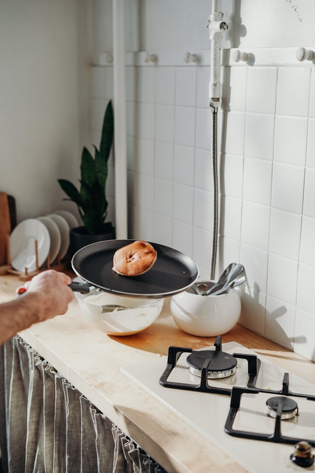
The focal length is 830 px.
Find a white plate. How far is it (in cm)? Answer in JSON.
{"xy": [28, 244], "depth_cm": 238.4}
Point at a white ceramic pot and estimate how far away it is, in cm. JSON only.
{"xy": [206, 312], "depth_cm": 191.2}
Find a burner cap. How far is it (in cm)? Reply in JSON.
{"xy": [214, 359], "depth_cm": 177.7}
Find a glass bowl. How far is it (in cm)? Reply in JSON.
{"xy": [117, 316], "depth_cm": 188.7}
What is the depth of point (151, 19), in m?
2.208
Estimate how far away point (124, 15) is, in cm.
228.8
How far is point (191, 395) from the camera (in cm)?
168.8
